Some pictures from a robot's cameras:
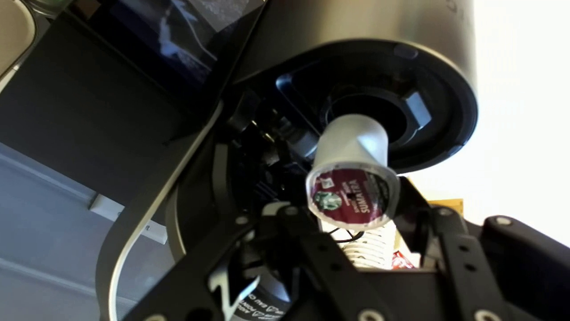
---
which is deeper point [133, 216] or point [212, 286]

point [133, 216]

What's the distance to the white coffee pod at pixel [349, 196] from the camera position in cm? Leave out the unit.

16.2

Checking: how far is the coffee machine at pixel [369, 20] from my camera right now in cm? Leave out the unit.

15.5

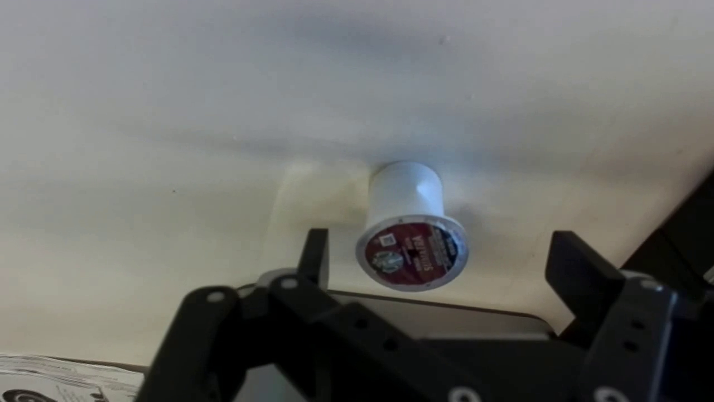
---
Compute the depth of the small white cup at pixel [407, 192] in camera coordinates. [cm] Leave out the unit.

18.0

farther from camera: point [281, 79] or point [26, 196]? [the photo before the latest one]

point [26, 196]

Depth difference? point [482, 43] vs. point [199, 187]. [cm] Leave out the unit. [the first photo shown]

27.4

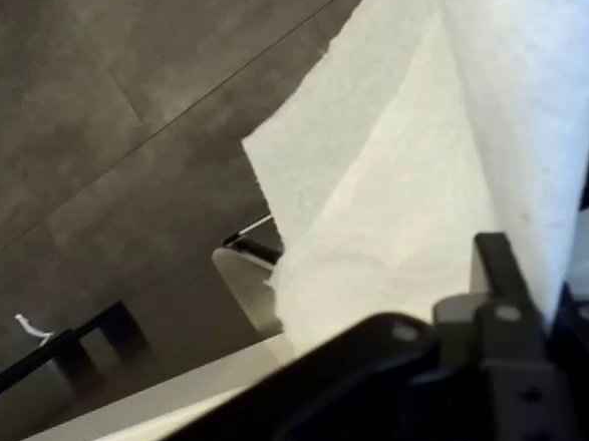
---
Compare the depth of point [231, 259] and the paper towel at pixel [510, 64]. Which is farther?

point [231, 259]

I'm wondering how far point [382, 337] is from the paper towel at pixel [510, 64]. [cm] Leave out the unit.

6.4

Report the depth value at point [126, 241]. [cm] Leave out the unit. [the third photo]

153.6

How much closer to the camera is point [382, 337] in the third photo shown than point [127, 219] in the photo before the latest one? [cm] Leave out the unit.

11.0

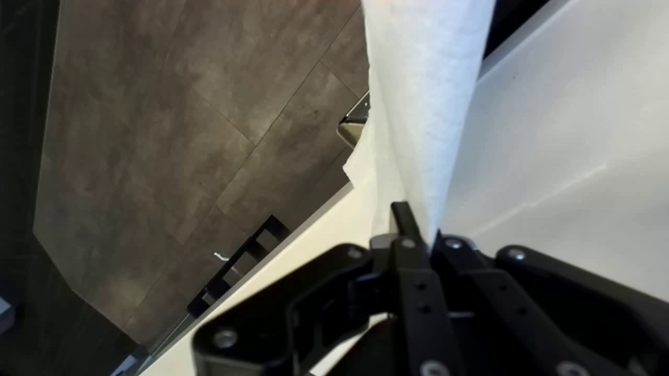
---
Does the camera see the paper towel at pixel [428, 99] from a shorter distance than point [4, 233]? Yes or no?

Yes.

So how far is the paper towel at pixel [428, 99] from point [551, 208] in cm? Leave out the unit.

13.8

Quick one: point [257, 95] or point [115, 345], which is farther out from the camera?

point [115, 345]

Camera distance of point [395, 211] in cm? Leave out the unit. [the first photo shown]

15.8

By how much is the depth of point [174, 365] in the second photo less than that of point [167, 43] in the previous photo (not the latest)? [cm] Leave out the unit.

119.8

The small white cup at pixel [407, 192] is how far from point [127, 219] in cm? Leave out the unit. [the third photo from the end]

15.8

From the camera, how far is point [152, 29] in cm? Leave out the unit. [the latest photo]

131.2

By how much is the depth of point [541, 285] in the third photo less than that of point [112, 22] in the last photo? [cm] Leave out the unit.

122.7

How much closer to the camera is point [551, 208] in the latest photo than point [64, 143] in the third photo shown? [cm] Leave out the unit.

128.1

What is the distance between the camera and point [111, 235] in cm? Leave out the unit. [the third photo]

155.1

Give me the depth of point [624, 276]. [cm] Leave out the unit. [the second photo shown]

12.5

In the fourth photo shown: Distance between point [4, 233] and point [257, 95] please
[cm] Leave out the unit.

257.1

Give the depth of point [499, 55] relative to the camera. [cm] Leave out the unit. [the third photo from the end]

16.4

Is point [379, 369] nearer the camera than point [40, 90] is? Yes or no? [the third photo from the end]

Yes.

